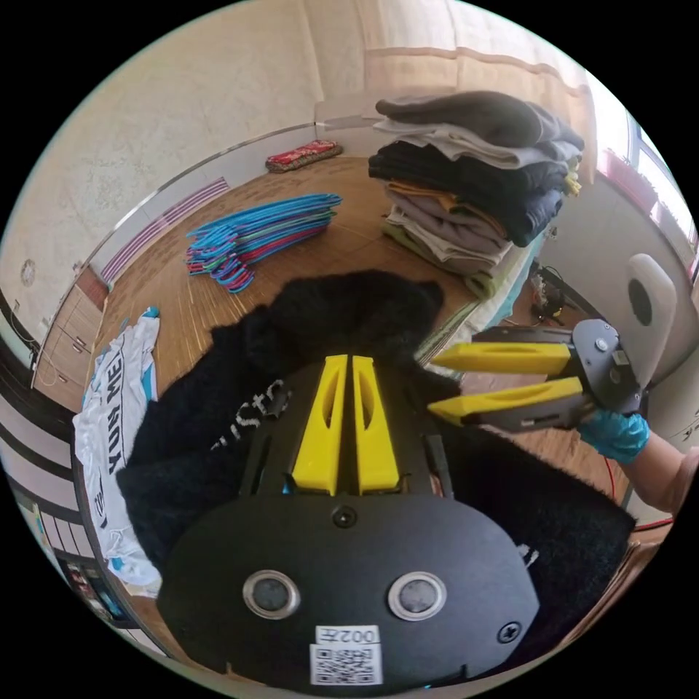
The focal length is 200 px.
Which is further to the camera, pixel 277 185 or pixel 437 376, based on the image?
pixel 277 185

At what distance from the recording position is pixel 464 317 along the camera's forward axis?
1.087ft

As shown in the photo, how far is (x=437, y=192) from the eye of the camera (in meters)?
0.28

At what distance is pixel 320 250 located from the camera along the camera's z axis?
480mm

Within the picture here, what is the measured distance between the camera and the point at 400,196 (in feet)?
1.19

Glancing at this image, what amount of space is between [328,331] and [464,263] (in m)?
0.31

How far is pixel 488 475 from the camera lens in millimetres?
174

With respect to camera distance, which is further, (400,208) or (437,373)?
(400,208)

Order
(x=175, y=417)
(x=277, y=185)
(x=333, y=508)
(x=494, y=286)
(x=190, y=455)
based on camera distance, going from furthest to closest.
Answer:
(x=277, y=185) > (x=494, y=286) > (x=175, y=417) > (x=190, y=455) > (x=333, y=508)

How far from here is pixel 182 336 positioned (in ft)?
1.28

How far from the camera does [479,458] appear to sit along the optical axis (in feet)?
0.62

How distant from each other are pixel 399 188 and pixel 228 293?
1.487ft

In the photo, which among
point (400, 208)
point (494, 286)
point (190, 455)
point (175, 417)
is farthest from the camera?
point (400, 208)

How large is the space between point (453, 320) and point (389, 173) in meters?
0.32

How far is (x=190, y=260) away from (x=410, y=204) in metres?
0.66

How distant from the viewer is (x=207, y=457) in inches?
8.13

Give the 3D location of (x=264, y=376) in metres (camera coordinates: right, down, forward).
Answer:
(-0.123, 0.029, 0.270)

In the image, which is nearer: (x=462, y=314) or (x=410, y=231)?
(x=462, y=314)

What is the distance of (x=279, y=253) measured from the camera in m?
0.50

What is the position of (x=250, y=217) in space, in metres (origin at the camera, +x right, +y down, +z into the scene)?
(-0.235, -0.317, 0.374)

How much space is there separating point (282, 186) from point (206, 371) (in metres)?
1.24

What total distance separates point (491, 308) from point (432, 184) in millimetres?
256

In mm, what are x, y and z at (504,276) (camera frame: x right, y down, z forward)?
(345, -181, 373)
